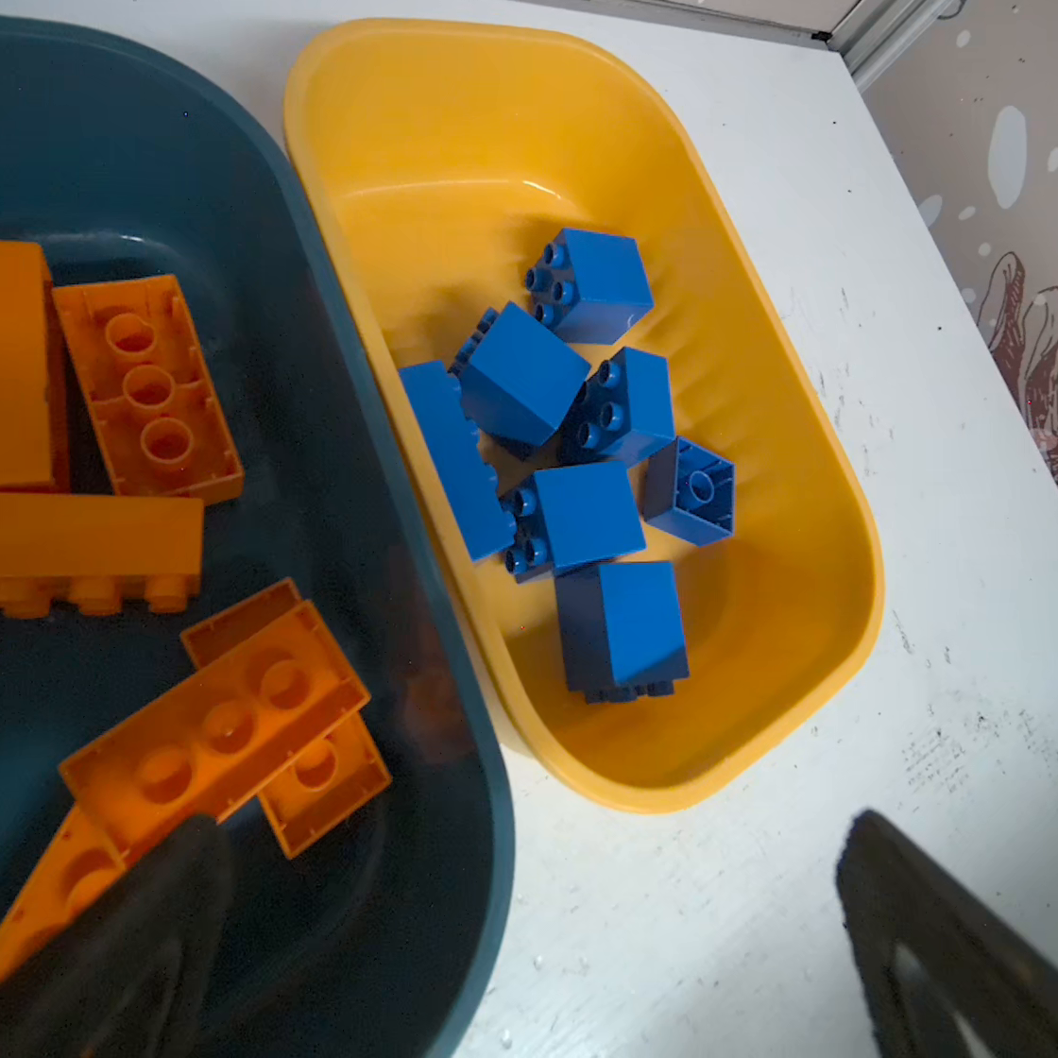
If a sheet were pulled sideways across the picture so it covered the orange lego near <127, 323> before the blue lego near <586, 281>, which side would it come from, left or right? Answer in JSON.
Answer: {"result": "left"}
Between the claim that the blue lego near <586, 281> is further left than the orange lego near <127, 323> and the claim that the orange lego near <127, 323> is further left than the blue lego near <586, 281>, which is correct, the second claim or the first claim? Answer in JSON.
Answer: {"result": "the second claim"}
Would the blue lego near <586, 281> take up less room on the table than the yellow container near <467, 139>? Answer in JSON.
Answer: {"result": "yes"}
